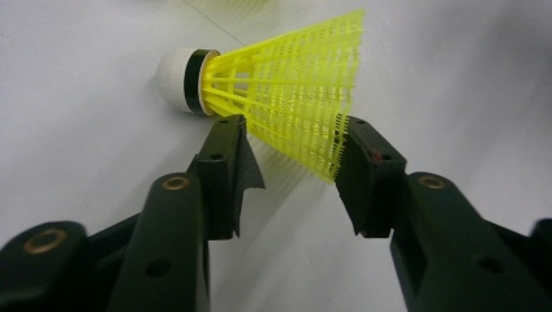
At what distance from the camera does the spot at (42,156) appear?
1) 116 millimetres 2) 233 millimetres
1)
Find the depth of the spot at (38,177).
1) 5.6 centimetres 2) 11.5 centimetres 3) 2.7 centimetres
2)
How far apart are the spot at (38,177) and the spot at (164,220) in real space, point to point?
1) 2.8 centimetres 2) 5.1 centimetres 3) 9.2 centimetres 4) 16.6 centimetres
3)
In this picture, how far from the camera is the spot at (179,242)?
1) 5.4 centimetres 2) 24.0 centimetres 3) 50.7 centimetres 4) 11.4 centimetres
1)
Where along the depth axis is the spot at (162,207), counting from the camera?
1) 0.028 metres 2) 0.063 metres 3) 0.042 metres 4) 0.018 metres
2)
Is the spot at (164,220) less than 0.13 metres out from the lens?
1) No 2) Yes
2)
